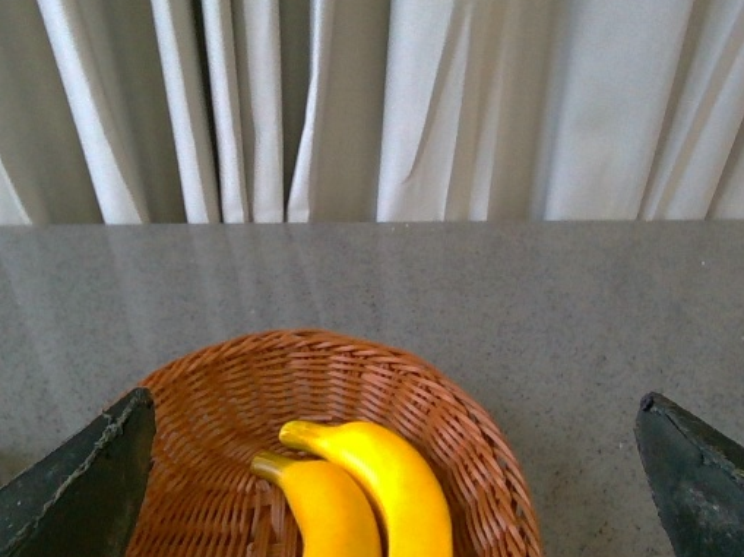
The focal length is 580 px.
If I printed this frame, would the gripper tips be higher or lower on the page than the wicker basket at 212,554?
The gripper tips are higher in the frame.
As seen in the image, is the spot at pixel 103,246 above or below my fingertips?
The spot at pixel 103,246 appears above the fingertips in the image.
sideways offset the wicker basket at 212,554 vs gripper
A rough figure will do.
Roughly 3 inches to the left for the wicker basket at 212,554.
